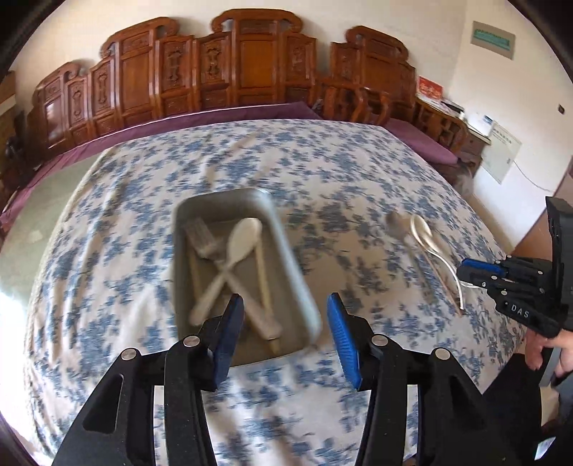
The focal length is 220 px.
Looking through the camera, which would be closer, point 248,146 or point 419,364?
point 419,364

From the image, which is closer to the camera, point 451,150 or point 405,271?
point 405,271

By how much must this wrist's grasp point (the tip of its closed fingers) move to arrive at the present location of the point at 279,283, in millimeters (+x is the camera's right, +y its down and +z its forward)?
(-8, 11, 126)

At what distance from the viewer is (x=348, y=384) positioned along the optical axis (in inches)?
7.27

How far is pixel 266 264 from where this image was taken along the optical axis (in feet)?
0.89

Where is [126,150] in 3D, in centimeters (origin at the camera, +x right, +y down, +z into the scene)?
(-45.4, -26.5, 46.2)

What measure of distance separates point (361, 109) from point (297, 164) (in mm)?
525

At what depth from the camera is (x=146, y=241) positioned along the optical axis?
0.909 ft

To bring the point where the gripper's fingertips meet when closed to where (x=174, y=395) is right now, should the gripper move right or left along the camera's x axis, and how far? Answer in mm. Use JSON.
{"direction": "left", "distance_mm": 33}

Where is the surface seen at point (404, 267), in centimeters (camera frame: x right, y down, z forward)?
(17.1, 3.5, 28.6)

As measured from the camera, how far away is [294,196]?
0.36 m

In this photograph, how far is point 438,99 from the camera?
117.0cm

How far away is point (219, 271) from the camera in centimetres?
25.8

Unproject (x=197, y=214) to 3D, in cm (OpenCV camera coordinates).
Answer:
(-12.0, -3.9, 27.9)

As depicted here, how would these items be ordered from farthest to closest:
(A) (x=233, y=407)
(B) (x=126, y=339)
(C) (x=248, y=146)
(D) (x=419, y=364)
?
1. (C) (x=248, y=146)
2. (B) (x=126, y=339)
3. (A) (x=233, y=407)
4. (D) (x=419, y=364)

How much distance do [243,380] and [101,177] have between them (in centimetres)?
54.2

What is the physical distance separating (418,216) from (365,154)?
0.26m

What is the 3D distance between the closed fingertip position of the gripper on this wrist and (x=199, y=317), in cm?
12.2

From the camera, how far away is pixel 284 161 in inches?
17.21

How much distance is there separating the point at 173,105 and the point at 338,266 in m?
1.26

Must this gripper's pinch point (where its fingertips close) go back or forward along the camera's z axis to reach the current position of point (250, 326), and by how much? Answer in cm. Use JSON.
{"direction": "forward", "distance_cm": 8.9}

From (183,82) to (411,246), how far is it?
1.30 metres

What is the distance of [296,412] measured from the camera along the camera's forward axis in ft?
0.54

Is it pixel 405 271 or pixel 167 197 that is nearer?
pixel 405 271

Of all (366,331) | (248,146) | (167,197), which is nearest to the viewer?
(366,331)

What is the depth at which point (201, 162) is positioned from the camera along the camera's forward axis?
1.369 feet

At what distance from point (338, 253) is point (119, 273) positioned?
0.31 metres
